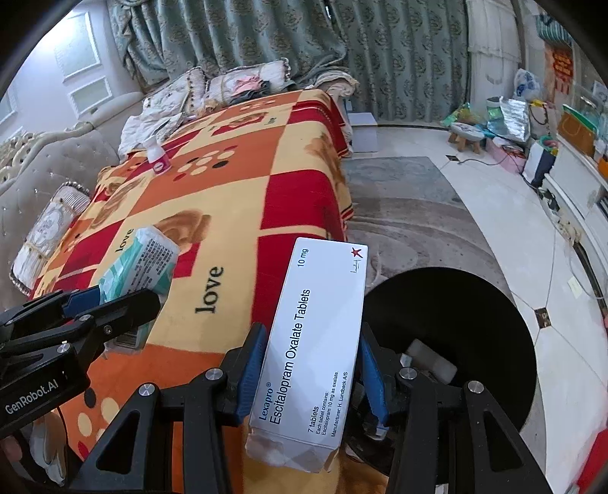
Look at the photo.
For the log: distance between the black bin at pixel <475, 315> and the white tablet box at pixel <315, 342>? 0.216m.
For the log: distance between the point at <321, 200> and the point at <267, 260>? 0.109m.
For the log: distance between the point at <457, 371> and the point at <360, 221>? 0.741m.
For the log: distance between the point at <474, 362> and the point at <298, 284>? 0.276m.
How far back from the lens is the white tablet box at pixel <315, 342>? 0.098m.
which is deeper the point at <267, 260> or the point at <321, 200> The point at <321, 200>.
